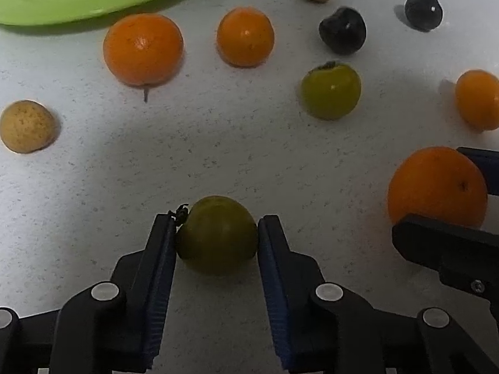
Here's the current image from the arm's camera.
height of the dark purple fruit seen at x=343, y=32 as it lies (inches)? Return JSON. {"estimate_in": 0.9}
